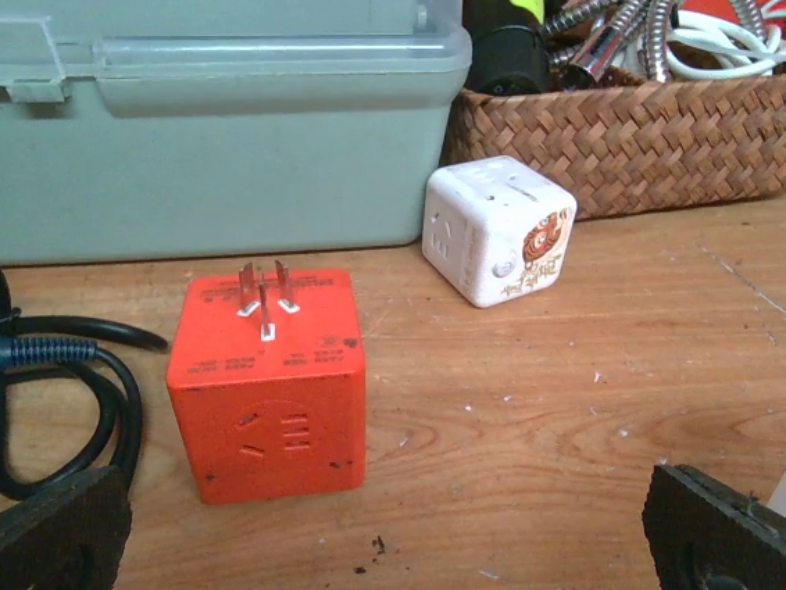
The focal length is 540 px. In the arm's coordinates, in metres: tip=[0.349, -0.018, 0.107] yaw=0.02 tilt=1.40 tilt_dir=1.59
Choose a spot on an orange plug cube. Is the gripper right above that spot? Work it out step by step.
Orange plug cube: pixel (268, 379)
Where the gripper would land: below the image
Gap right in the image ≈ -0.035 m
Gap up in the image ≈ 0.059 m
Image right, in the arm's axes = (cos(yaw), sin(yaw)) = (cos(0.02), sin(0.02)) = (1.000, 0.020)
Image up, in the arm's axes = (-sin(yaw), cos(yaw)) = (-0.020, 1.000)
Move = gap right · image right + gap up · image up = -0.035 · (1.000, 0.020) + 0.059 · (-0.020, 1.000) = (-0.036, 0.058) m
Target = tip + move = (0.349, -0.018) + (-0.036, 0.058) = (0.313, 0.040) m
Length of the move = √((-0.036)² + 0.058²) = 0.068 m
Lined up (within 0.02 m)? 0.068 ≥ 0.02, so no
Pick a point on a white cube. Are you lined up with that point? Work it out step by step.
White cube: pixel (497, 229)
Where the gripper would land: below the image
Gap right in the image ≈ 0.051 m
Gap up in the image ≈ 0.167 m
Image right, in the arm's axes = (cos(yaw), sin(yaw)) = (cos(0.02), sin(0.02)) = (1.000, 0.020)
Image up, in the arm's axes = (-sin(yaw), cos(yaw)) = (-0.020, 1.000)
Move = gap right · image right + gap up · image up = 0.051 · (1.000, 0.020) + 0.167 · (-0.020, 1.000) = (0.048, 0.168) m
Target = tip + move = (0.349, -0.018) + (0.048, 0.168) = (0.397, 0.150) m
Length of the move = √(0.048² + 0.168²) = 0.175 m
Lined up (within 0.02 m)? 0.175 ≥ 0.02, so no
